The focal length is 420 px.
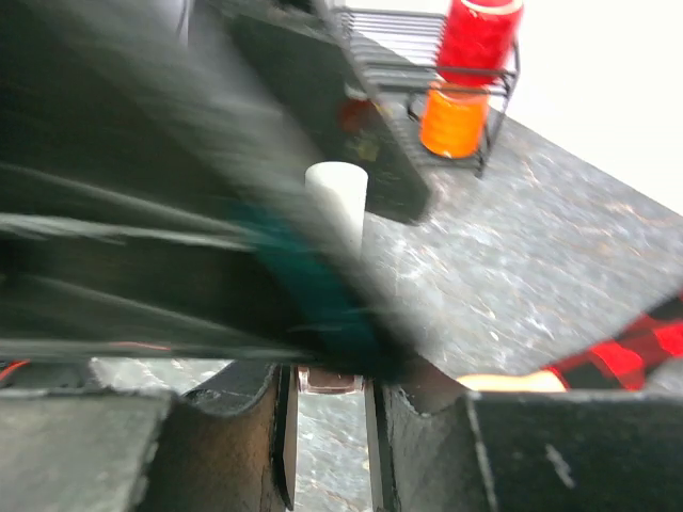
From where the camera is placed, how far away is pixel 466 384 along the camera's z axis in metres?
0.414

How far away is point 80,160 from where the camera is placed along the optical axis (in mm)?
57

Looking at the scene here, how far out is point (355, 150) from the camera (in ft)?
0.411

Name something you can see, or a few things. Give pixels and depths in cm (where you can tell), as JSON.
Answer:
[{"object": "small red-brown polish bottle", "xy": [329, 380]}, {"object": "white cap", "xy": [336, 204], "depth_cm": 10.0}]

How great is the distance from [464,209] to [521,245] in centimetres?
8.9

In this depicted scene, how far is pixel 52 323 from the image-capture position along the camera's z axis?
6.7 cm

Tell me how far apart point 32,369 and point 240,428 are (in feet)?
1.648

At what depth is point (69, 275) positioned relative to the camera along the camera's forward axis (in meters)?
0.067

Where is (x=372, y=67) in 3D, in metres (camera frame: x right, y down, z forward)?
(0.062, -0.354, 0.776)

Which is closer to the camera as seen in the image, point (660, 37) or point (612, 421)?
point (612, 421)

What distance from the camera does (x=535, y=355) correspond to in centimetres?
46.1

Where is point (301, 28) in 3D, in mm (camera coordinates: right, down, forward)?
(-10, -61, 111)

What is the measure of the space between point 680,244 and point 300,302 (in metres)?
0.669

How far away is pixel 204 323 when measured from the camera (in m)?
0.071

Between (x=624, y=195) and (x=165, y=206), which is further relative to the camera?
(x=624, y=195)

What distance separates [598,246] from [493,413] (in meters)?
0.605

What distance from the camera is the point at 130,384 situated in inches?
17.29

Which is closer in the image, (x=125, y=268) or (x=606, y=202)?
(x=125, y=268)
